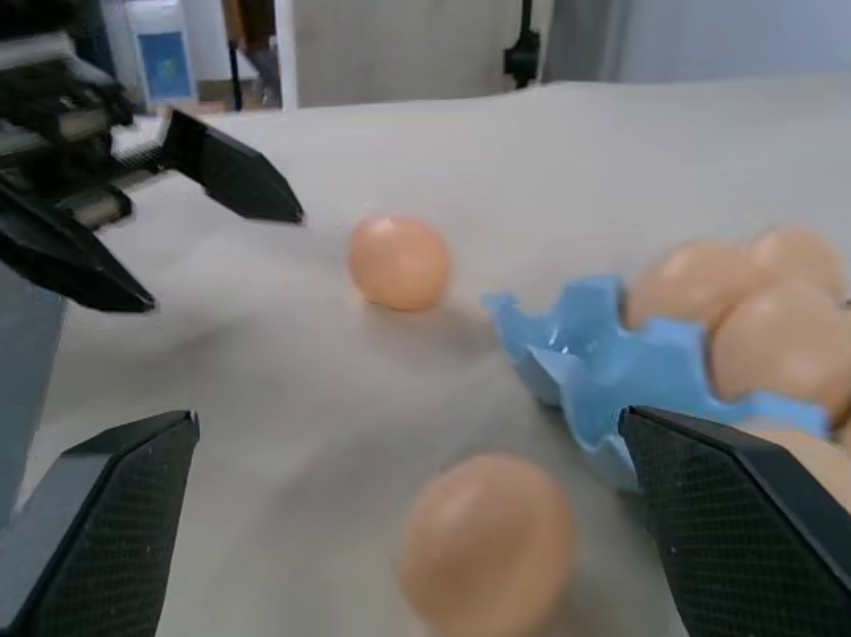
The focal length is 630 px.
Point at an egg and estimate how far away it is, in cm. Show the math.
Location: (490, 534)
Endpoints: (404, 535), (573, 565)
Size in pixels = sqrt((573 - 404)^2 + (565 - 535)^2) = 172 px
Actual size: about 4.1 cm
Distance = focal length * actual size / size in pixels = 630 * 4.1 / 172 = 15.0 cm
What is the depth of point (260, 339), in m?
0.270
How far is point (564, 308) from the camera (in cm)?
24.1
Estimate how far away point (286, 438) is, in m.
0.219
